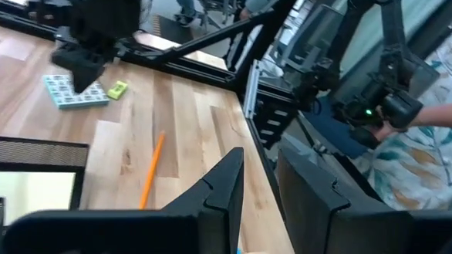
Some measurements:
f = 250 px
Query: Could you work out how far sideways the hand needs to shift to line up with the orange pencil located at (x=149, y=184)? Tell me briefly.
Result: About 14.8 cm to the left, I think.
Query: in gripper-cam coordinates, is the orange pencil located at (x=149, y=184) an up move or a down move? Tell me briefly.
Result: Down in the wrist-cam view.
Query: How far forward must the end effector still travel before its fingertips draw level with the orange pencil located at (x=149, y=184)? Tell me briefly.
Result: 21.4 cm forward.
